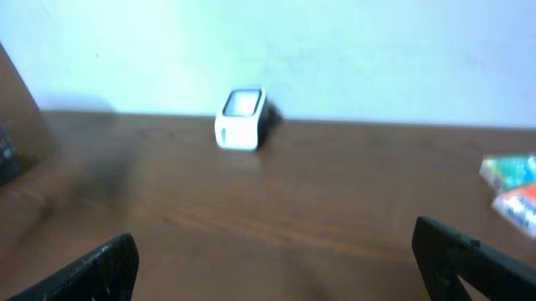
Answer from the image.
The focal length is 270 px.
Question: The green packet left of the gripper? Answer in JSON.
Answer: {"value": false}

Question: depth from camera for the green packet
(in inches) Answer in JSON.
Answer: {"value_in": 14.6}

